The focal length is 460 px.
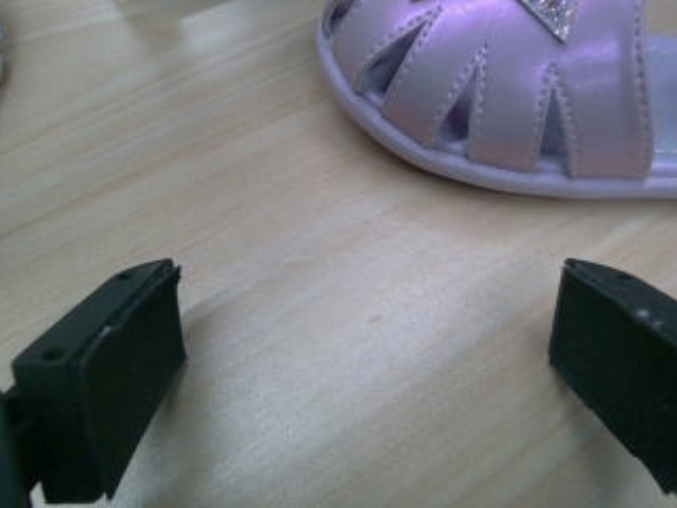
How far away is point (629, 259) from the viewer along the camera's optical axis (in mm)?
115

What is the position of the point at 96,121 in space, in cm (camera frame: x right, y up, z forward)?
(-7.2, 3.9, 13.3)

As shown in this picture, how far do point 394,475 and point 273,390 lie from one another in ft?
0.096

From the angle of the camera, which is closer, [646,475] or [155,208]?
[646,475]

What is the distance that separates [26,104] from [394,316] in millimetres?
126

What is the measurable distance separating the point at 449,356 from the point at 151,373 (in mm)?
62

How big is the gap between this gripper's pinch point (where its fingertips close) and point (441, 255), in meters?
0.021

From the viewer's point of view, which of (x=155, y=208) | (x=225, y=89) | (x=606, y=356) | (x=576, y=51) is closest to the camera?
(x=606, y=356)

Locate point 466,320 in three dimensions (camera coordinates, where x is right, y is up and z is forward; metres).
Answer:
(0.029, -0.015, 0.106)

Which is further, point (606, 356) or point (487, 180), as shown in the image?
point (487, 180)

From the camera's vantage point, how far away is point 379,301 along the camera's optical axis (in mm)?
108

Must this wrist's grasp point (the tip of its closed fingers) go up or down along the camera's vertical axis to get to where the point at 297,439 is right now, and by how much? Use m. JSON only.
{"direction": "down", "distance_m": 0.030}

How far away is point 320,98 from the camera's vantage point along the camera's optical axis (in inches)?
5.51

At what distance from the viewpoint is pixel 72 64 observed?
5.66 inches

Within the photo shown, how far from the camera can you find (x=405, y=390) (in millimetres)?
98

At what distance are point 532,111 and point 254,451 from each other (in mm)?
94

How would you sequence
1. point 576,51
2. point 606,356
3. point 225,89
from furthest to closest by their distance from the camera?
point 225,89 → point 576,51 → point 606,356

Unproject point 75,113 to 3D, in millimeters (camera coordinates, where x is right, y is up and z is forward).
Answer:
(-79, 42, 134)

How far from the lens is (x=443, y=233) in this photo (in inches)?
4.61

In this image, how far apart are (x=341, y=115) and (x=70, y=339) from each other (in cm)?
9.9

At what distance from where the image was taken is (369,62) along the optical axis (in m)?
0.109

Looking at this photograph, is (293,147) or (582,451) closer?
(582,451)

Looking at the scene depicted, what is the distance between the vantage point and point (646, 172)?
11.2cm

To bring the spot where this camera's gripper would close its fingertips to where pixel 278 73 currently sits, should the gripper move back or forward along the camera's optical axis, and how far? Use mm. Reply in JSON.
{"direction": "forward", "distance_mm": 31}

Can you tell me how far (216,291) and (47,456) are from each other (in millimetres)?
53

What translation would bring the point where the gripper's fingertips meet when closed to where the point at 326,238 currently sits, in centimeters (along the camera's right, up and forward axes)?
(-0.9, 1.2, 0.3)

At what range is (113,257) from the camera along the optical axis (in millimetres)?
112
